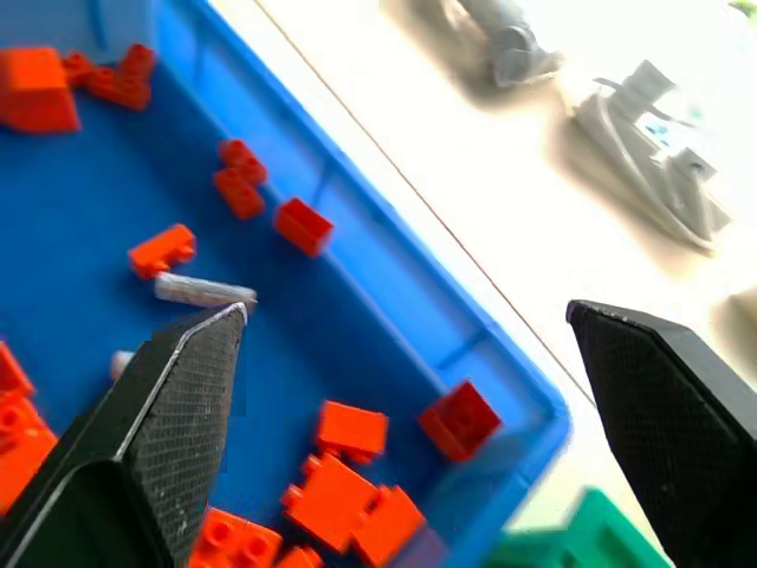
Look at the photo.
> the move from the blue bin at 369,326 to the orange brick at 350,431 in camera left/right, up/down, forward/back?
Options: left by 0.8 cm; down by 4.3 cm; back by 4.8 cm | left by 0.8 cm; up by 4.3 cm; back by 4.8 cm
left by 0.8 cm; down by 4.3 cm; back by 4.8 cm
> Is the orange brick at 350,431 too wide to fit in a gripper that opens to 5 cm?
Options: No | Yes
No
